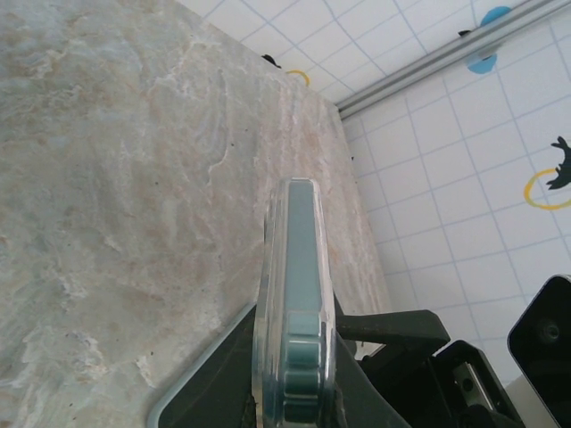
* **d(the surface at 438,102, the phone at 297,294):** 27.8 inches
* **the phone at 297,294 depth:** 2.8 inches
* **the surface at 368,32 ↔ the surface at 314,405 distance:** 23.9 inches
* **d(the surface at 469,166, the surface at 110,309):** 24.6 inches
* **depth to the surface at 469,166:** 24.9 inches
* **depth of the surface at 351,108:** 29.3 inches
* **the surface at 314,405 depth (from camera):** 2.6 inches
